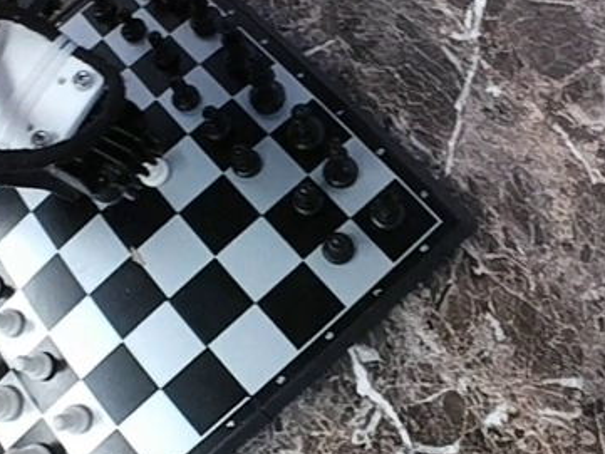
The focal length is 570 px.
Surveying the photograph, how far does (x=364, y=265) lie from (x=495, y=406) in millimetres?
99

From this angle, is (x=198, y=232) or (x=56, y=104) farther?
(x=198, y=232)

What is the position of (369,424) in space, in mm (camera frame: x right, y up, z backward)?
(33, -99, -276)

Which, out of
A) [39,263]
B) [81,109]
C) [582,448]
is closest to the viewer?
[81,109]

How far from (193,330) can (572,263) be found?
0.202 meters

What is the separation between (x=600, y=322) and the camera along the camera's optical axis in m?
0.277

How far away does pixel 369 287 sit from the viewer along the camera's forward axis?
277mm

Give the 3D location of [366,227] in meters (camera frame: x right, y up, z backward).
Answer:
(0.032, 0.000, -0.285)

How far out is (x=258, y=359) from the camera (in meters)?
0.273

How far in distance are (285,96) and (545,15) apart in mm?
178

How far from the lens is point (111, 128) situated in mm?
184

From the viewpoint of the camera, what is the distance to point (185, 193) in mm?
298

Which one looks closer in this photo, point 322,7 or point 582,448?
point 582,448

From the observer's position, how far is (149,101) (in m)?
0.315

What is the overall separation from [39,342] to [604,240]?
0.314 meters

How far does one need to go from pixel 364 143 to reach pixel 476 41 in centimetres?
10.5

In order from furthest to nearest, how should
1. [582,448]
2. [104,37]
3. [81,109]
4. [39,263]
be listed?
1. [104,37]
2. [39,263]
3. [582,448]
4. [81,109]

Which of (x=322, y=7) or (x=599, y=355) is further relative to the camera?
(x=322, y=7)

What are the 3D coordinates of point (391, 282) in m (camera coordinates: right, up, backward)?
(0.043, -0.027, -0.277)

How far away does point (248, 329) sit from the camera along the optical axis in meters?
0.277

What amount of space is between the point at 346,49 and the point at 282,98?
0.060m

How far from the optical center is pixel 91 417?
0.272 metres

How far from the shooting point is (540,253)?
290 mm
